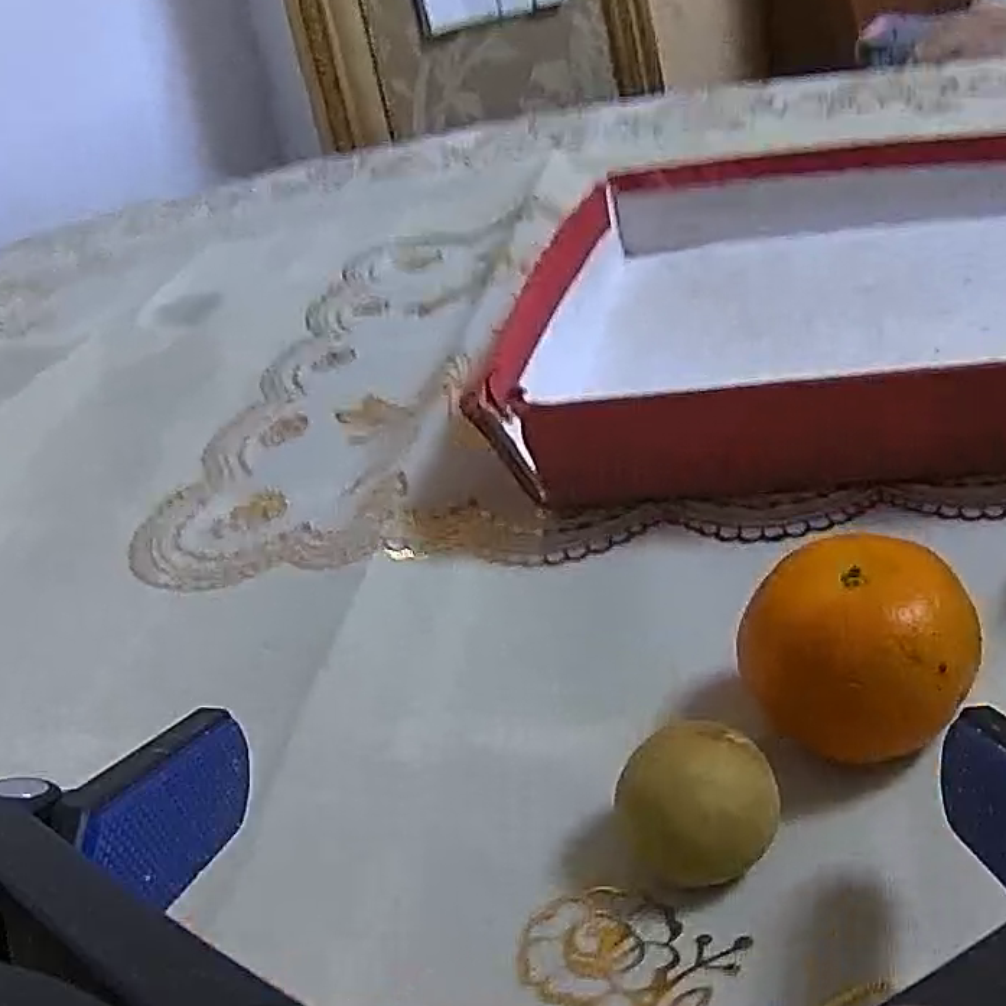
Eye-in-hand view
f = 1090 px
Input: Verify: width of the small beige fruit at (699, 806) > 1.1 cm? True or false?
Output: True
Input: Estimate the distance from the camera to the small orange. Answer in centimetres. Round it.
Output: 17
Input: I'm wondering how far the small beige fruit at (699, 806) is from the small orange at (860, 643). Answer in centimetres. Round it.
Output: 4
